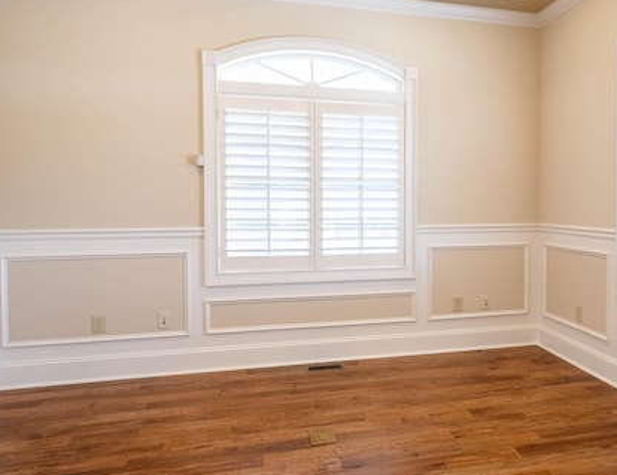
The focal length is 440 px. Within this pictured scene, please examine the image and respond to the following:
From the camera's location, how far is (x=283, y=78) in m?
3.37

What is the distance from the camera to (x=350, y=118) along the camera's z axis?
3436 mm

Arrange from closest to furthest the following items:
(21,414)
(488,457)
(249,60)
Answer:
1. (488,457)
2. (21,414)
3. (249,60)

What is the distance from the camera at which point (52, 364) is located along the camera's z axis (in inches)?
128

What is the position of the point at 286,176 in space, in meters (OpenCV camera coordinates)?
(-0.16, -0.48, 3.38)

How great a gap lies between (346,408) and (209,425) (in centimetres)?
81

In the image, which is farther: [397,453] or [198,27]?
[198,27]

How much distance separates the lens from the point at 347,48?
3.37 meters

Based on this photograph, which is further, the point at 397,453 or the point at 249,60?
the point at 249,60

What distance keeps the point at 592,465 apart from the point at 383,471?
39.9 inches

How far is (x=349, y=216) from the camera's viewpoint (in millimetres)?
3497

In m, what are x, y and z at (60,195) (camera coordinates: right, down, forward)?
(-1.71, -0.30, 3.18)

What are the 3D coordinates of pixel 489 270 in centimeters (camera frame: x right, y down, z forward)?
(159, 28, 371)

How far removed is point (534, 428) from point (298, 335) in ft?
5.78

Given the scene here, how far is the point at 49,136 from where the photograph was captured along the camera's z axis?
3135mm

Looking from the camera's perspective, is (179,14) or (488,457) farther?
(179,14)

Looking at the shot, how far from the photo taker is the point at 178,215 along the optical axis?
3321mm

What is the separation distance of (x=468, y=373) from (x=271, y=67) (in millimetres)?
2760

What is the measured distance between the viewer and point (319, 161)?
11.2 ft

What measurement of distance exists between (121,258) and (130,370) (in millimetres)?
814

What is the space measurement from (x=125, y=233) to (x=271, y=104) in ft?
4.68

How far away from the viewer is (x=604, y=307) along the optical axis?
3.02 meters

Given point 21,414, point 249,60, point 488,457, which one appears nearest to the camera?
point 488,457
